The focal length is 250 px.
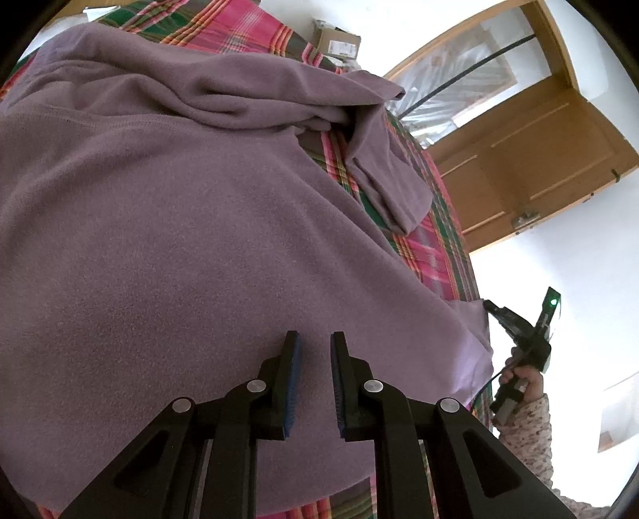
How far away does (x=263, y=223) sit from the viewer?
0.133m

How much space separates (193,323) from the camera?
95mm

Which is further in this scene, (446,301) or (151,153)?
(446,301)

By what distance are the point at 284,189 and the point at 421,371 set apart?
168 millimetres

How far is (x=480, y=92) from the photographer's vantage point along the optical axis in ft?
3.729

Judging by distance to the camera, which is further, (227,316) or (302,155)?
(302,155)

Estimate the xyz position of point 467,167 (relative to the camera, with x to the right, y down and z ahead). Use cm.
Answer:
(101.2, -72.3, 132.8)

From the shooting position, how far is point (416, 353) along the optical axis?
0.568 feet

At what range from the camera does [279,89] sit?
5.61 inches

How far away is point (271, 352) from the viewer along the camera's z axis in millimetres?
112

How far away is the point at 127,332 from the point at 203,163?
0.097 meters

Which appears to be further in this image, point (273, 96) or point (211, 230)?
point (273, 96)

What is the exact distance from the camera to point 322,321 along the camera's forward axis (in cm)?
13.6

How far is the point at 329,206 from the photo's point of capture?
0.160 metres

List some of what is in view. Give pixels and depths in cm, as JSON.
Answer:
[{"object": "mauve fleece garment", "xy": [167, 223], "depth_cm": 9.9}]

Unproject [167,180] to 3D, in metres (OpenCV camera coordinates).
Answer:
(-0.078, -0.048, 0.103)

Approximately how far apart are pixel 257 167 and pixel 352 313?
0.357ft
